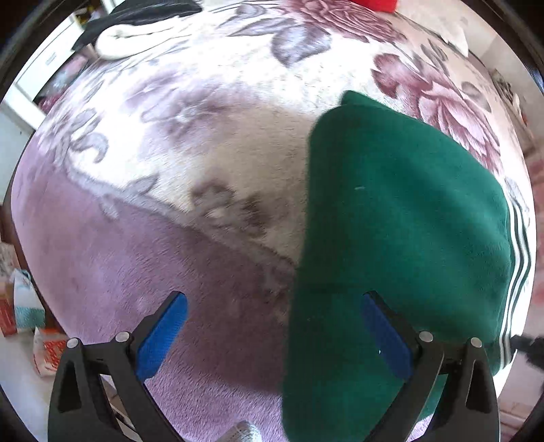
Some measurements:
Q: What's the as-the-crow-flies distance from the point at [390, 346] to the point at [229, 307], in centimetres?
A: 14.5 centimetres
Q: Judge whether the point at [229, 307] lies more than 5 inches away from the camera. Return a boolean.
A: true
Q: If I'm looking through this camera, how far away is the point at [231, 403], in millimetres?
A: 156 millimetres
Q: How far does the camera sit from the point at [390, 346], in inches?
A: 2.7 inches
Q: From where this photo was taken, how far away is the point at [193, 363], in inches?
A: 6.5 inches
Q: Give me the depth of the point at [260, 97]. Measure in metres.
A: 0.229 metres
